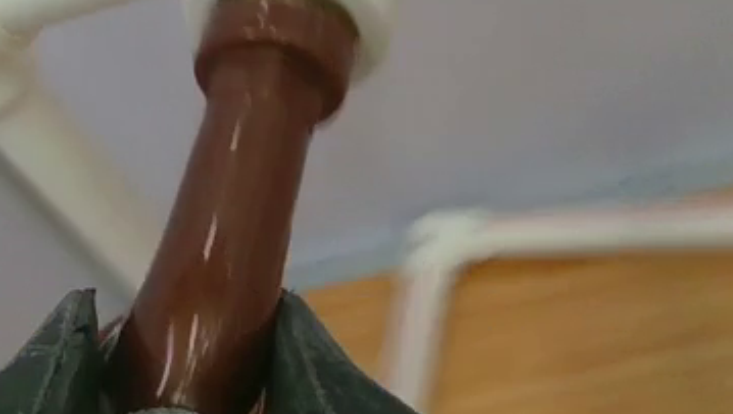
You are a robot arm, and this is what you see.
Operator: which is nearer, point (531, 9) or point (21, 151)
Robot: point (21, 151)
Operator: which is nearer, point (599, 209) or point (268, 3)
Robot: point (268, 3)
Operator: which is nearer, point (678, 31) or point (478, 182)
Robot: point (678, 31)
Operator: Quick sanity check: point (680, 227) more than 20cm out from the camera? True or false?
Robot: true
